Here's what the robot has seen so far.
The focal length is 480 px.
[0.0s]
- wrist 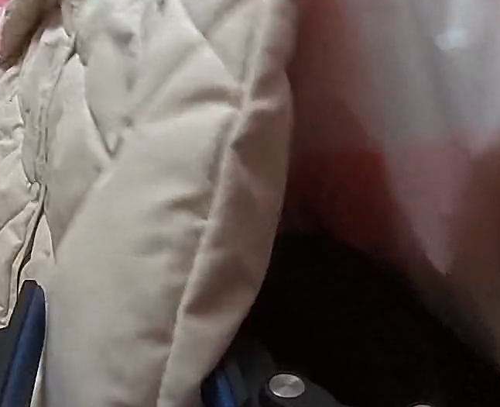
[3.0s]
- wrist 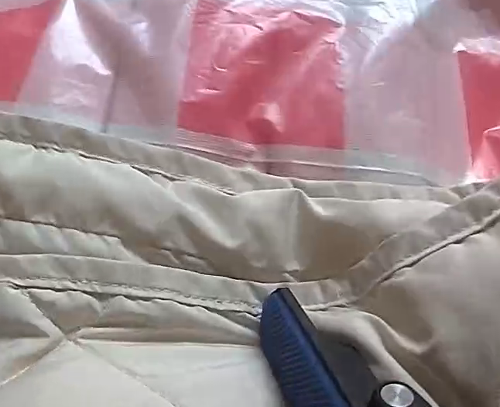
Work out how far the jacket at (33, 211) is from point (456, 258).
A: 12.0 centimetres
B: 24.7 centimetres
A
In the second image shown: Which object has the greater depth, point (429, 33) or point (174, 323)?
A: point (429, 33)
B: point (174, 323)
A
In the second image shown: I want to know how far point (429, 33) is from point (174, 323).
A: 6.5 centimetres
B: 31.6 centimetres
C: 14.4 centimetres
C
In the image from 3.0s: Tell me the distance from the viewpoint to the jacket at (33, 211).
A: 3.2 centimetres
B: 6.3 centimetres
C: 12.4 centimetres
C
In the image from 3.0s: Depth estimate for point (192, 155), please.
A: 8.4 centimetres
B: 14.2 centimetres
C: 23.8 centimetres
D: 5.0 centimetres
B
